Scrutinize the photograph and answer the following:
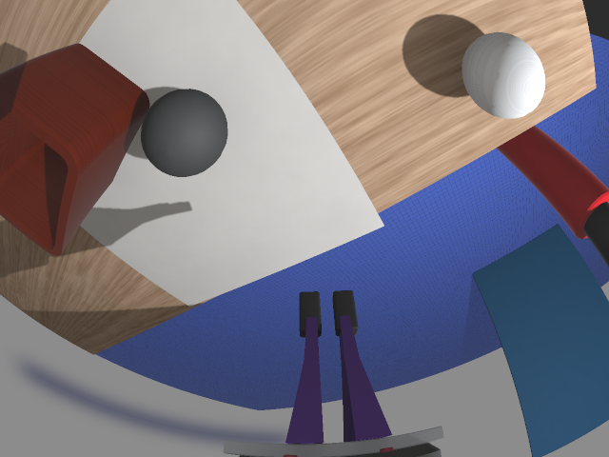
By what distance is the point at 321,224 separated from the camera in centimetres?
24.8

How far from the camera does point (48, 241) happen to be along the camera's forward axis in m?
0.138

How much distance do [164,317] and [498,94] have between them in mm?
479

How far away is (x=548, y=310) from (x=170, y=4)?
1.927 m

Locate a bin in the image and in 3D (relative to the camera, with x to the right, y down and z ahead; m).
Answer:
(75, 127), at (-0.118, -0.052, 0.098)

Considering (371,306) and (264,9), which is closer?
(264,9)

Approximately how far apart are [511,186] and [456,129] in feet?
4.378

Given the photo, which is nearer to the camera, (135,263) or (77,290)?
(135,263)

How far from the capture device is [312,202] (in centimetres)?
23.0

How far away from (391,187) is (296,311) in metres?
1.711

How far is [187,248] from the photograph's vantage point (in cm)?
26.6

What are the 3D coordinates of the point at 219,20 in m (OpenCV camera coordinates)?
(-0.053, -0.129, 0.128)

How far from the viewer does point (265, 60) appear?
0.150 metres

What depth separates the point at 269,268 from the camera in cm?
29.1

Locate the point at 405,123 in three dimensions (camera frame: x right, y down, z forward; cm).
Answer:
(7.5, -7.8, 18.2)

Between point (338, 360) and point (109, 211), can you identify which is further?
point (338, 360)

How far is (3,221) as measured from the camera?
226mm

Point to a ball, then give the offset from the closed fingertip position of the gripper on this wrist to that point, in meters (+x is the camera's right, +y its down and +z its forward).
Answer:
(184,132), offset (-0.075, -0.086, -0.009)

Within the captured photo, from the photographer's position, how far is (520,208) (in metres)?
1.215
